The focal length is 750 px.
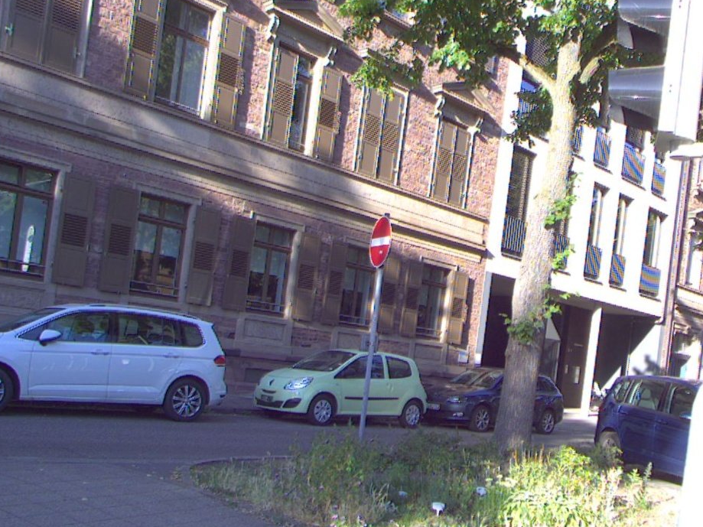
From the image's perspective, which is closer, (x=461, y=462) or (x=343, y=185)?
(x=461, y=462)

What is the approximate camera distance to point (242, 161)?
17361mm

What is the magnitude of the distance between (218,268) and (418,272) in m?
5.90

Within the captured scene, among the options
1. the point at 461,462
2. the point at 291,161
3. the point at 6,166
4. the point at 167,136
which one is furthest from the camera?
the point at 291,161

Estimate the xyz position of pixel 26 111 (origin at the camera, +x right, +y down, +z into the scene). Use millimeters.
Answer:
(-5683, -2526, 14481)

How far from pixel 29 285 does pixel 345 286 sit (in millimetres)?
7878

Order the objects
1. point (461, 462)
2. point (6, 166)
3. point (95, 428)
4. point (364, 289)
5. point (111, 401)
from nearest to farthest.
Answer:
point (461, 462) < point (95, 428) < point (111, 401) < point (6, 166) < point (364, 289)

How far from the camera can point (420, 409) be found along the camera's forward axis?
15461 mm

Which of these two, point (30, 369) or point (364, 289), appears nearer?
point (30, 369)

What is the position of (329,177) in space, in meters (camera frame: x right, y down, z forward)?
(-0.49, -1.97, 18.79)

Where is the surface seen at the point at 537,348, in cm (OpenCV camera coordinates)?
(251, 110, 996)

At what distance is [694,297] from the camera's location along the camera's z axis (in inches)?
1216

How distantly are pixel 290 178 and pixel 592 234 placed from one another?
15889 mm

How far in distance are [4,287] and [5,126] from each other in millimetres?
2732

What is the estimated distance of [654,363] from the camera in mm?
29013

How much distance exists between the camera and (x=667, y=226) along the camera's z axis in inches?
1152

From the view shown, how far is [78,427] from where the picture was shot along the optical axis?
10.2 m

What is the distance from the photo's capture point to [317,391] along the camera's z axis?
543 inches

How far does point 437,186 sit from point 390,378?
7622mm

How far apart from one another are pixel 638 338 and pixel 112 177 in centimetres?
2215

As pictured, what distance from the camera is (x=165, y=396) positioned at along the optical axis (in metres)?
11.8

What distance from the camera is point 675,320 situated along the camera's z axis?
97.6ft

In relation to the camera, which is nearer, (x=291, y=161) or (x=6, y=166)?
(x=6, y=166)
